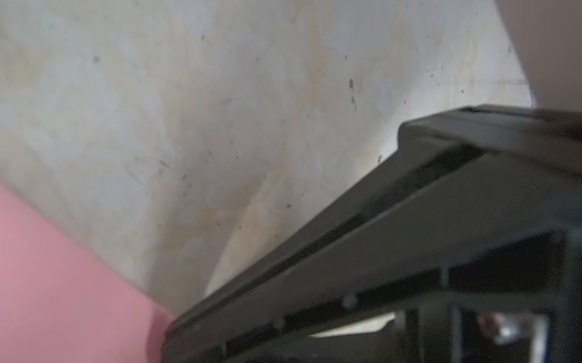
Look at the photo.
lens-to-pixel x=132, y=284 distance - 2.8 inches
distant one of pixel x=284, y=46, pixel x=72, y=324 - Pixel x=284, y=46
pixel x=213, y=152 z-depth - 3.7 inches
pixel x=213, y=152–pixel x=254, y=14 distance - 1.7 inches
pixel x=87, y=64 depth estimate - 2.7 inches
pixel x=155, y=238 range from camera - 3.0 inches
